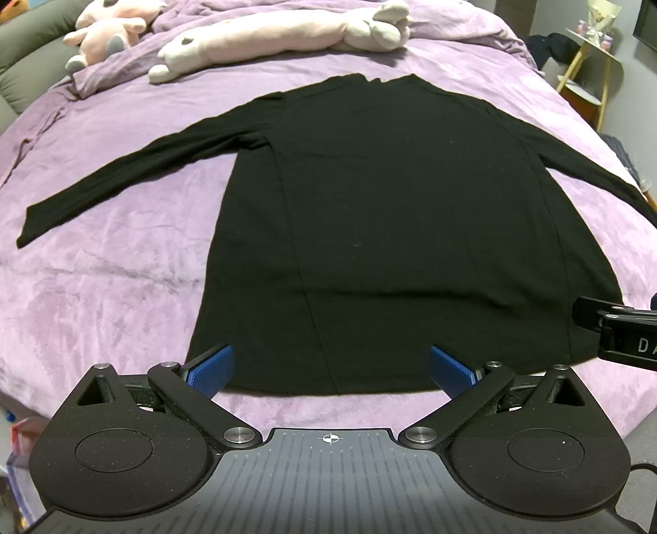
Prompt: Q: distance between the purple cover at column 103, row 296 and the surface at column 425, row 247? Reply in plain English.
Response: About 13.3in apart.

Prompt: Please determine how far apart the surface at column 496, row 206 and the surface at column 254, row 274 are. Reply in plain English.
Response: Looks like 10.8in.

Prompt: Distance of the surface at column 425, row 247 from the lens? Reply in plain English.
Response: 11.1in from the camera.

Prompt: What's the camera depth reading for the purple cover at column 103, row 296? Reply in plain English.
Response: 10.5in or so.

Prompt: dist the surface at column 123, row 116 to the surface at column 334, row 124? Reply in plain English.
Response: roughly 19.7in

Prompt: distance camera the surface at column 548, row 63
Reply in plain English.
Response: Depth: 56.0in.

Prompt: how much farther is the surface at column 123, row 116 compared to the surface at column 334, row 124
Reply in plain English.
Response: Around 4.1in, I think.

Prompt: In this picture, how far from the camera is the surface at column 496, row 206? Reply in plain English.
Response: Looks like 12.3in.

